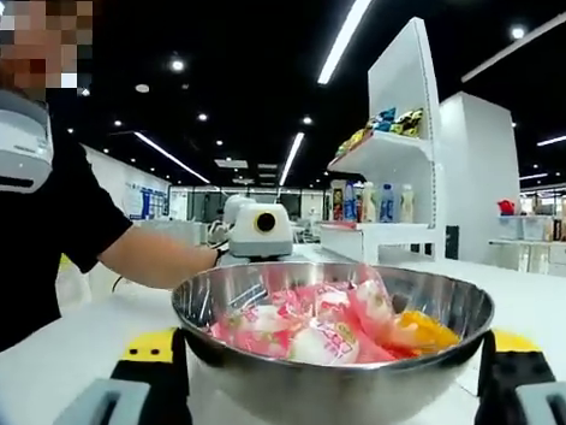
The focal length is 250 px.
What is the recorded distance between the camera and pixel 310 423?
0.215 ft

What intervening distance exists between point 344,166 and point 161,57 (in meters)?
3.108

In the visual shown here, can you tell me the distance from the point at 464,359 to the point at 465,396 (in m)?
0.179

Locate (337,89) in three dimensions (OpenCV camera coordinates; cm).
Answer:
(72.0, -178.3, 331.7)

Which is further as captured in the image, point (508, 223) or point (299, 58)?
point (299, 58)

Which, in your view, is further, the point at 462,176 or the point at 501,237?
the point at 462,176

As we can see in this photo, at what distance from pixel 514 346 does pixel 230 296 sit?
0.613 feet

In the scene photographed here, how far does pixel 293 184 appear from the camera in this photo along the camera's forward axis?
675.7 cm

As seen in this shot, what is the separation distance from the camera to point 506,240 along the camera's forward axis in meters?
1.731

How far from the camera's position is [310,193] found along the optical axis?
679.2 cm

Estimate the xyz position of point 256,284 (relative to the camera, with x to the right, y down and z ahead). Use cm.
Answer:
(-2.4, 6.0, 20.8)

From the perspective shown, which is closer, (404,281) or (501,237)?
(404,281)

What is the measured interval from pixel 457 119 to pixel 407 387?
10.487 feet

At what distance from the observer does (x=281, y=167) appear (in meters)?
6.504

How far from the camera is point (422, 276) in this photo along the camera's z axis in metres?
0.175

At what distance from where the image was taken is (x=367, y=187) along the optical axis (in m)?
1.035

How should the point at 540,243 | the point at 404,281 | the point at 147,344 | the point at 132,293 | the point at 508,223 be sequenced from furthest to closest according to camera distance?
the point at 508,223 > the point at 540,243 > the point at 132,293 > the point at 404,281 > the point at 147,344

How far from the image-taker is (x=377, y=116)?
1.033 metres

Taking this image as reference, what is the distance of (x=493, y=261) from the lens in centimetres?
199.2

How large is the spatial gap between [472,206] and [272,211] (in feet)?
8.743

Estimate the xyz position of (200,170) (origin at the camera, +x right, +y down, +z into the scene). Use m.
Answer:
(-2.246, -1.100, 6.495)

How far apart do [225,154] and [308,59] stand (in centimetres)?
403.9

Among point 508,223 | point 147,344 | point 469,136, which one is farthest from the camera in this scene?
point 469,136
